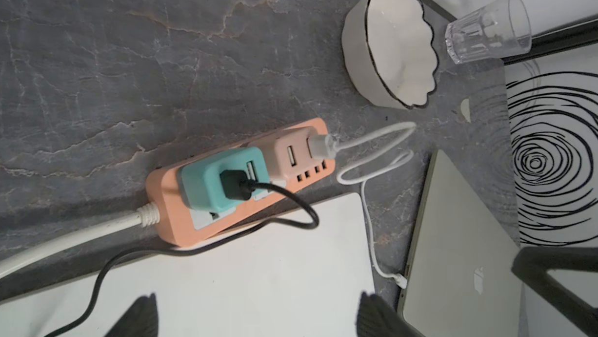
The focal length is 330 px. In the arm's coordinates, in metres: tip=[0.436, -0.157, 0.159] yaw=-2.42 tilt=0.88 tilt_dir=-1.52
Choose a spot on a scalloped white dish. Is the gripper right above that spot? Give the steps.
Scalloped white dish: pixel (391, 60)
Going straight down, the gripper lands at: (119, 241)
Gap right in the image: about 0.308 m
Gap up in the image: about 0.178 m
Image right, in the arm's axes = (cos(yaw), sin(yaw)) = (cos(-2.42), sin(-2.42)) = (-0.751, -0.661)
Image up, in the arm's axes = (-sin(yaw), cos(yaw)) = (0.661, -0.751)
Move = gap right * image right + gap up * image up = 0.308 * (-0.751, -0.661) + 0.178 * (0.661, -0.751) = (-0.114, -0.337) m
Target = tip + move = (0.436, -0.157) + (-0.114, -0.337) = (0.322, -0.494) m
Length of the move = sqrt((-0.114)^2 + (-0.337)^2) = 0.356 m
Lined up (within 0.02 m)? 0.356 >= 0.02, so no
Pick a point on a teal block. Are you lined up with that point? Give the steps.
Teal block: pixel (202, 190)
Going straight down, the gripper lands at: (119, 241)
Gap right in the image: about 0.024 m
Gap up in the image: about 0.031 m
Image right, in the arm's axes = (cos(yaw), sin(yaw)) = (cos(-2.42), sin(-2.42)) = (-0.751, -0.661)
Image up, in the arm's axes = (-sin(yaw), cos(yaw)) = (0.661, -0.751)
Move = gap right * image right + gap up * image up = 0.024 * (-0.751, -0.661) + 0.031 * (0.661, -0.751) = (0.002, -0.039) m
Target = tip + move = (0.436, -0.157) + (0.002, -0.039) = (0.438, -0.196) m
Length of the move = sqrt(0.002^2 + (-0.039)^2) = 0.039 m
Lined up (within 0.02 m)? 0.039 >= 0.02, so no
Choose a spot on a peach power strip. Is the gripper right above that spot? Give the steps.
Peach power strip: pixel (176, 224)
Going straight down, the gripper lands at: (119, 241)
Gap right in the image: about 0.026 m
Gap up in the image: about 0.011 m
Image right, in the arm's axes = (cos(yaw), sin(yaw)) = (cos(-2.42), sin(-2.42)) = (-0.751, -0.661)
Image up, in the arm's axes = (-sin(yaw), cos(yaw)) = (0.661, -0.751)
Move = gap right * image right + gap up * image up = 0.026 * (-0.751, -0.661) + 0.011 * (0.661, -0.751) = (-0.012, -0.025) m
Target = tip + move = (0.436, -0.157) + (-0.012, -0.025) = (0.424, -0.182) m
Length of the move = sqrt((-0.012)^2 + (-0.025)^2) = 0.028 m
Lined up (within 0.02 m)? 0.028 >= 0.02, so no
